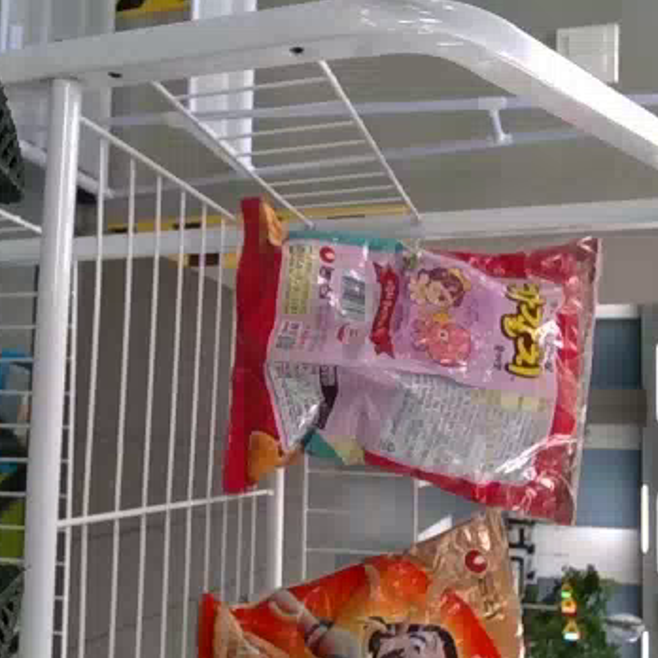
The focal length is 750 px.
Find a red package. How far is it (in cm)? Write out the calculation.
Pixel: (426, 365)
Edge pixels: (237, 344), (587, 378)
Apparent size = √((587 - 237)² + (378 - 344)²) = 352 px
Real size ≈ 21.5 cm
Distance from the camera = focal length × real size / apparent size = 750 × 21.5 / 352 = 45.8 cm
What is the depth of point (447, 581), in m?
0.436
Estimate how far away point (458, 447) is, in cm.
43.0
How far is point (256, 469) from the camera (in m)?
0.438
